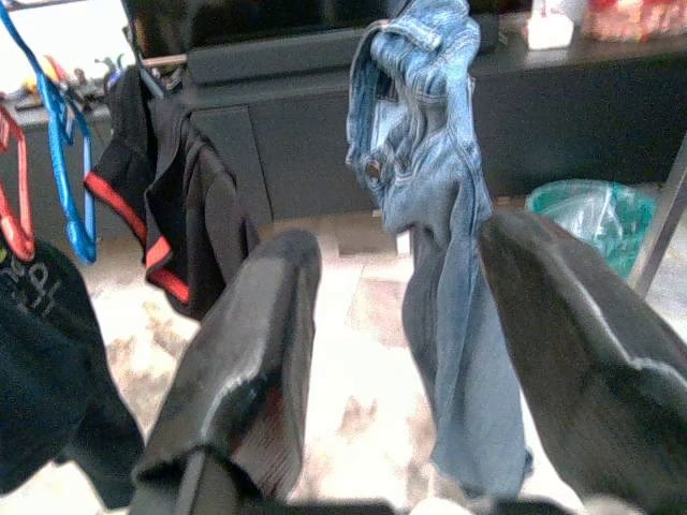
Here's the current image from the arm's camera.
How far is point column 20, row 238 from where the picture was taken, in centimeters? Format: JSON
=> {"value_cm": 31.2}
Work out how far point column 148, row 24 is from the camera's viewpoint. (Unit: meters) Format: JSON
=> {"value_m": 1.033}
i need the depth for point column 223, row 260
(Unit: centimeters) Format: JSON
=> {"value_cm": 39.0}
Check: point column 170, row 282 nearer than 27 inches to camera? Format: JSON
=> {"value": true}
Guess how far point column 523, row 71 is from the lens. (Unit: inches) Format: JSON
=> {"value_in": 34.5}
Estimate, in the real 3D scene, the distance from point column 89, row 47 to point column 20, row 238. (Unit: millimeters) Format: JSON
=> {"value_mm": 1092}
